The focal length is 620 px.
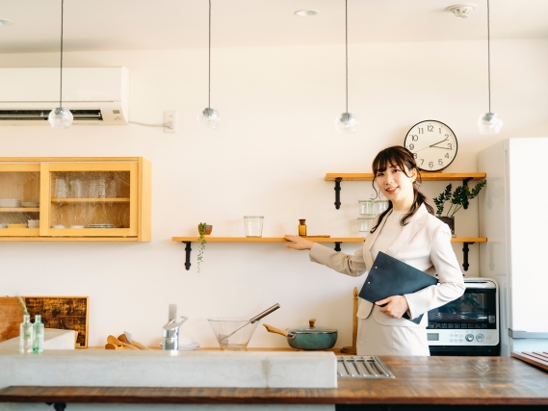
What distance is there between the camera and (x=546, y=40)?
396 cm

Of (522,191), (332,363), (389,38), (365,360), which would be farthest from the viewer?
(389,38)

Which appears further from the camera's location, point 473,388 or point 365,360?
point 365,360

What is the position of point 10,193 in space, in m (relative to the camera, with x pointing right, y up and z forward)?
(-1.63, 0.07, 3.77)

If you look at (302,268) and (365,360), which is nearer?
(365,360)

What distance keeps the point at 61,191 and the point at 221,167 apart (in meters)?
1.01

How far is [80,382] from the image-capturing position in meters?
1.94

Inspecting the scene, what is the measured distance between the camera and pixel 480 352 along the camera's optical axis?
3518mm

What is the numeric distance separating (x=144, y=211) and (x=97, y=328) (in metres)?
0.85

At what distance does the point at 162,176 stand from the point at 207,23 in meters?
1.03

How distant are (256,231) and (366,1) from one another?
1.48 metres

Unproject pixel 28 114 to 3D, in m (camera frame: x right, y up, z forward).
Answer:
(-1.57, 0.59, 3.92)

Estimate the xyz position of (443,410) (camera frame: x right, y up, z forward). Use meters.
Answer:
(0.53, -0.64, 1.94)

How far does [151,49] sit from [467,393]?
3068 millimetres

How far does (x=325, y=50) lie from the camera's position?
4.03m

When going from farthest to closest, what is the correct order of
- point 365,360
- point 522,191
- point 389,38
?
point 389,38 > point 522,191 > point 365,360

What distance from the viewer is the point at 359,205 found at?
391 centimetres

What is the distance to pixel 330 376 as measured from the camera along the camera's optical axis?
1925 mm

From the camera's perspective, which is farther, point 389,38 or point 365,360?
point 389,38

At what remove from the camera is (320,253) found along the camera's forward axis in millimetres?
3195

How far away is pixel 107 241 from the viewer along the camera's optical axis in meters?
3.79

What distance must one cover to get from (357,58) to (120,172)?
5.52 feet

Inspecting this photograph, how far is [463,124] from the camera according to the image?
395 cm
